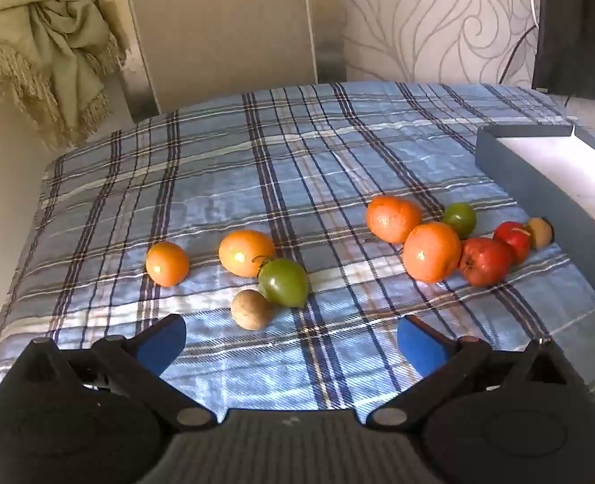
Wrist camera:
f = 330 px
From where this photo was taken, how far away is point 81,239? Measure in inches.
12.1 inches

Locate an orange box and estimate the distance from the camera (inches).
orange box not found

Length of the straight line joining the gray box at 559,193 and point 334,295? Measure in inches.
7.4 inches

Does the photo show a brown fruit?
yes

